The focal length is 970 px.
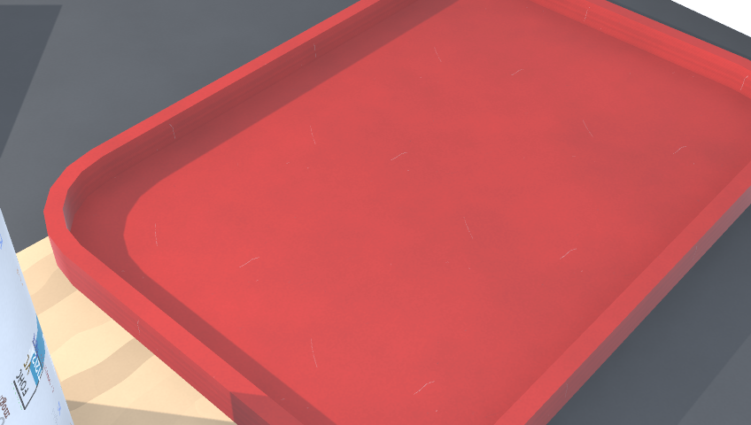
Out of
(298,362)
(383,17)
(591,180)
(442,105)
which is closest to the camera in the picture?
(298,362)

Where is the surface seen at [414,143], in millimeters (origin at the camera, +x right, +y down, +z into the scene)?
(15, -26, 370)

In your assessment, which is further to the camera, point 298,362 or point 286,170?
point 286,170

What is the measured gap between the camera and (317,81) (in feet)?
1.310

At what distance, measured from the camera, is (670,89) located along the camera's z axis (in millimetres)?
398

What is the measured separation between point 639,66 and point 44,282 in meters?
0.254

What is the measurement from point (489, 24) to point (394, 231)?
0.466 feet

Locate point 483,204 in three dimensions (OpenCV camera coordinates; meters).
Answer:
(0.039, -0.003, 0.345)

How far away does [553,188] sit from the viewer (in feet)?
1.154

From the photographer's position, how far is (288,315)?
1.001ft

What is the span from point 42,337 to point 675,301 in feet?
0.652

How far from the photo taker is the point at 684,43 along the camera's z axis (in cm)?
40.4

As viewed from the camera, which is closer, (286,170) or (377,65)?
(286,170)

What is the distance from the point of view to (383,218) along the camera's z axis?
0.339 m

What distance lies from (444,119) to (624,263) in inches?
3.82

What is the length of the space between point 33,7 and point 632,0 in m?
0.282

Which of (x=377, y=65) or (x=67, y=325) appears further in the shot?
(x=377, y=65)

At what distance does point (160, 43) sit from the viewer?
0.427m

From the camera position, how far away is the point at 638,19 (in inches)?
16.37

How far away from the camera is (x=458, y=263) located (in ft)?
1.060

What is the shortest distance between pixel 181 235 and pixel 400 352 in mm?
90

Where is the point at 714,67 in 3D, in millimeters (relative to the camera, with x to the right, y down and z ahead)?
(140, -60, 400)

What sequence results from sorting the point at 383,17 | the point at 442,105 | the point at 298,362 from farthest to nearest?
1. the point at 383,17
2. the point at 442,105
3. the point at 298,362
